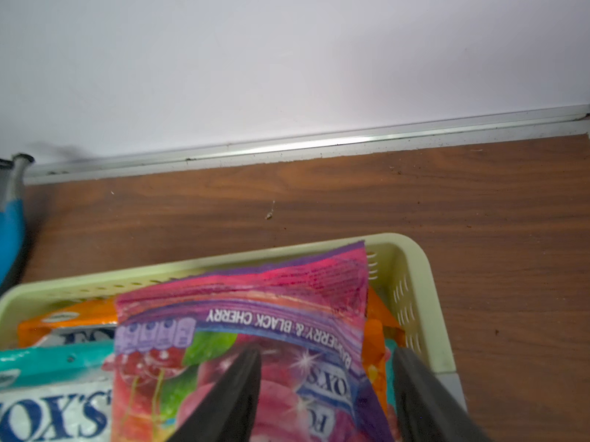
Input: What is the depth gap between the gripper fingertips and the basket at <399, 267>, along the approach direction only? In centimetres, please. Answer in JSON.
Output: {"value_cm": 5.6}
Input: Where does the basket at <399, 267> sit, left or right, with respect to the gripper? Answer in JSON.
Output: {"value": "right"}
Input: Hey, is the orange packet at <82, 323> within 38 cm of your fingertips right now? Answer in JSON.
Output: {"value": true}
